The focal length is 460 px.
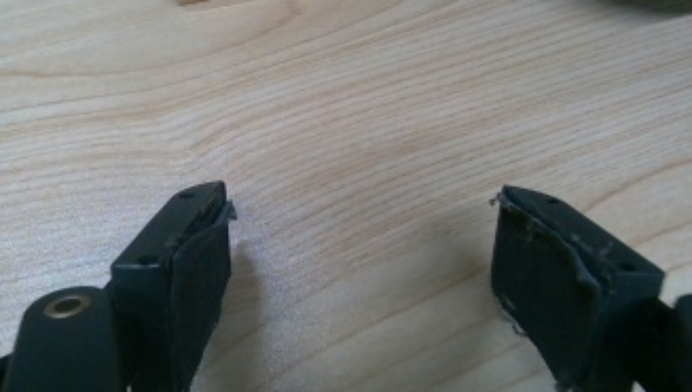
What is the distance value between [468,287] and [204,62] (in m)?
0.10

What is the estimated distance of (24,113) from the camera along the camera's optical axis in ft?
0.41

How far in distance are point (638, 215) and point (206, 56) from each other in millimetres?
130

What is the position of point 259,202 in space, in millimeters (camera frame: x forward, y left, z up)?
(117, 22, -2)

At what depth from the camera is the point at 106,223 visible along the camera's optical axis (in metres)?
0.11

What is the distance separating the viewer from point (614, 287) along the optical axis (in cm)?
6.7

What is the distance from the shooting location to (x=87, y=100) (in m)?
0.13

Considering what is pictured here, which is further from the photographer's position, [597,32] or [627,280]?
[597,32]

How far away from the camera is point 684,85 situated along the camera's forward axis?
14.9cm

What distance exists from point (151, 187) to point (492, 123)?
0.10m

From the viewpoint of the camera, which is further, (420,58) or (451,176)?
(420,58)

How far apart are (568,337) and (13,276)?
11.5 centimetres

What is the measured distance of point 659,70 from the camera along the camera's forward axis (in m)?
0.15

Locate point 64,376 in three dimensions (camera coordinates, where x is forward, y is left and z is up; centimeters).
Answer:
(5.0, 3.2, -2.0)

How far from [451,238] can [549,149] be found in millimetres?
42

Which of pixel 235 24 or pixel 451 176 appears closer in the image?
pixel 451 176

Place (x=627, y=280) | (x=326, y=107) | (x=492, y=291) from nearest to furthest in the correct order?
(x=627, y=280) → (x=492, y=291) → (x=326, y=107)

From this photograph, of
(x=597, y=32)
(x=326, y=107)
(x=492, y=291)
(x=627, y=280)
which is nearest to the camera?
(x=627, y=280)

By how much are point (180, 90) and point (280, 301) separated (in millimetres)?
70

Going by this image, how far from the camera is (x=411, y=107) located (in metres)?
0.14

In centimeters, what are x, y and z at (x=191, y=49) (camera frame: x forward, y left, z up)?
(14.0, 4.8, 4.6)

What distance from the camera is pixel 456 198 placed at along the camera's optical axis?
12.2cm

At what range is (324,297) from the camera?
106 mm
